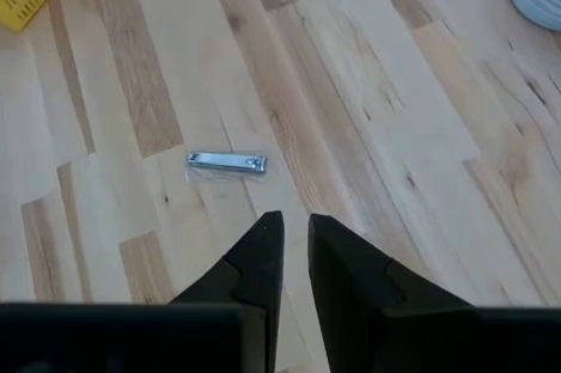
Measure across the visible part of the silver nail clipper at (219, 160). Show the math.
Actual size ~ 7.9 cm
Edges: (187, 158), (265, 165)
Size in pixels = sqrt((265 - 187)**2 + (165 - 158)**2) = 78 px
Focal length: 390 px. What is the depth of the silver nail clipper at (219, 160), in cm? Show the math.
Depth = focal length * actual size / size in pixels = 390 * 7.9 / 78 = 39.5 cm
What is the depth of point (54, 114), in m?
0.42
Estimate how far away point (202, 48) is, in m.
0.42
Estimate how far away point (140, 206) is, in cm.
37.6
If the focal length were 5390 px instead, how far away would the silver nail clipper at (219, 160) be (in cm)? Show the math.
Depth = focal length * actual size / size in pixels = 5390 * 7.9 / 78 = 545.9 cm
